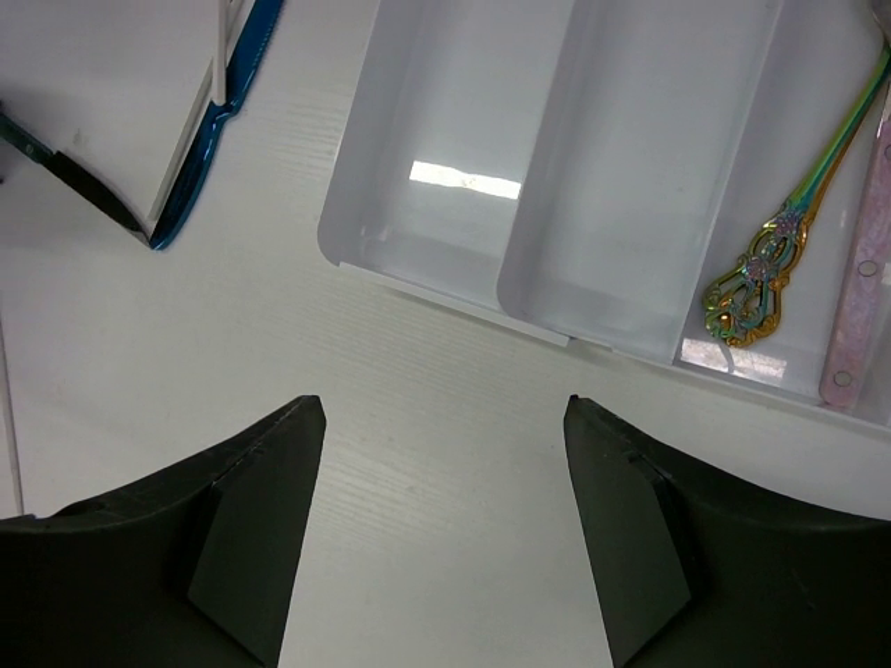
Input: how far forward must the claw go to be level with the pink utensil at (856,299)
Answer in centimeters.
Output: About 7.8 centimeters.
Input: Is the gripper's aim off the tray at (432,230) by no more than 3 centimeters? Answer yes or no.
Output: No.
Input: Tell me how much farther the gripper must advance to line up with the gold fork at (774,258). Answer in centimeters.
Output: 9.9 centimeters ahead.
Input: How far to go forward till I'm level with the tray at (432,230) (centimeters)?
Output: 15.2 centimeters from the fingertips.
Input: Fingertips to the blue utensil at (209,125), what's the distance (centimeters)?
Output: The blue utensil at (209,125) is 28.3 centimeters away.
